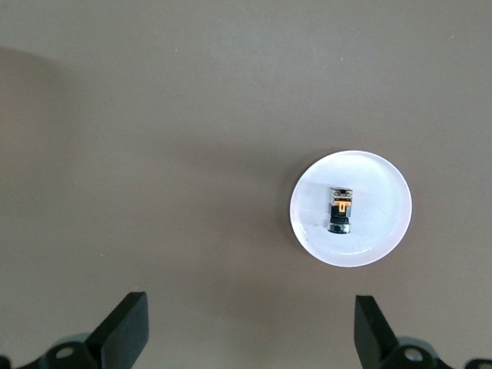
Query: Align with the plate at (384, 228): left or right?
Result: Right.
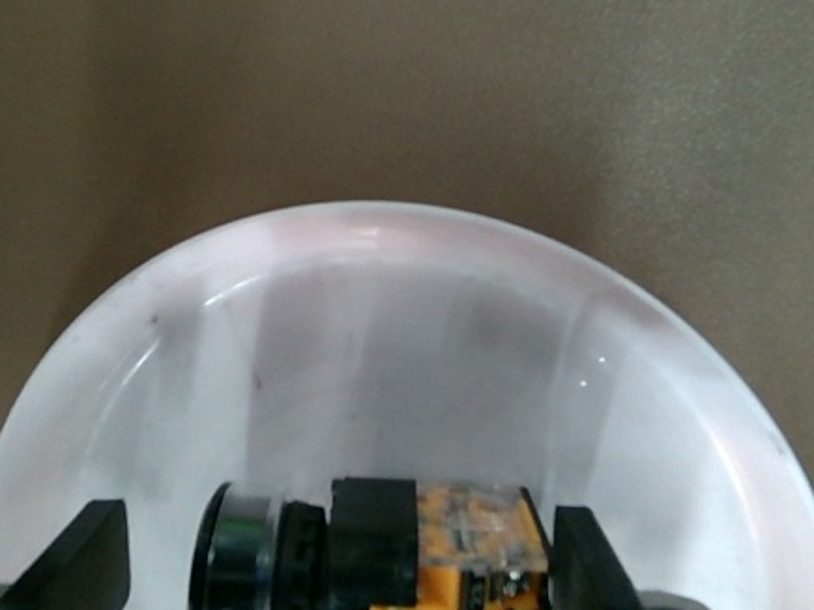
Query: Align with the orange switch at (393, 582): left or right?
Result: Right.
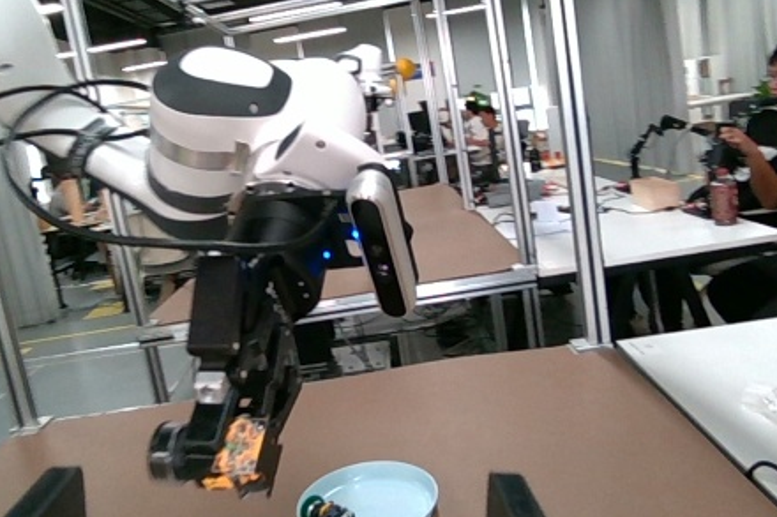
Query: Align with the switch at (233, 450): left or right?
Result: Left.
